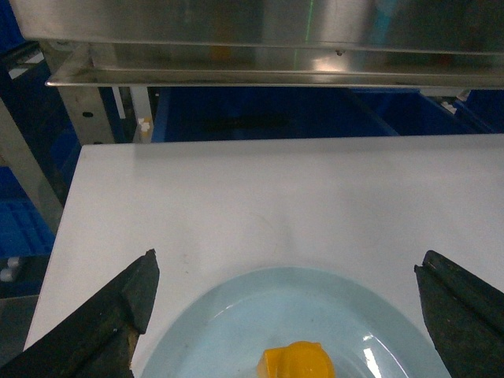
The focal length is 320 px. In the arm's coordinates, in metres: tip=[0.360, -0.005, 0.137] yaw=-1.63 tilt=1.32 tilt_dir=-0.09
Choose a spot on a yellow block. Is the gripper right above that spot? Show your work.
Yellow block: pixel (298, 361)
Where the gripper would land: (262, 354)
Offset right in the picture: about 0.014 m
Offset up in the picture: about -0.007 m
Picture right, in the arm's axes = (cos(yaw), sin(yaw)) = (cos(-1.63), sin(-1.63)) = (-0.059, -0.998)
Picture up, in the arm's axes = (-sin(yaw), cos(yaw)) = (0.998, -0.059)
Move = offset right * picture right + offset up * picture up = 0.014 * (-0.059, -0.998) + (-0.007) * (0.998, -0.059) = (-0.008, -0.014) m
Target = tip + move = (0.360, -0.005) + (-0.008, -0.014) = (0.352, -0.019) m
Length of the move = sqrt((-0.008)^2 + (-0.014)^2) = 0.016 m
Lined up (within 0.02 m)? 0.016 < 0.02, so yes
